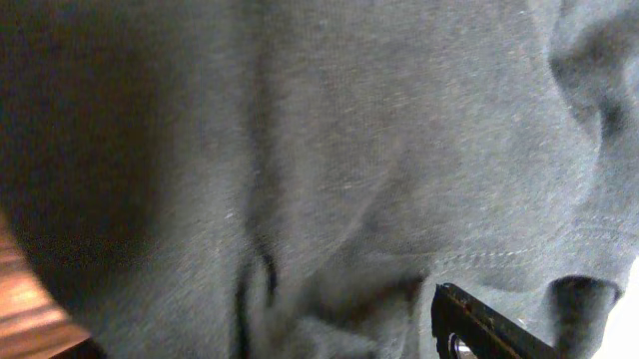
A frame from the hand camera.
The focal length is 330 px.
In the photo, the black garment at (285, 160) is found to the left of the gripper.
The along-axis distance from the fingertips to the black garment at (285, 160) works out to 0.027 m.
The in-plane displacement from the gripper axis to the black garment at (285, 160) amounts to 0.011 m to the left and 0.032 m up.
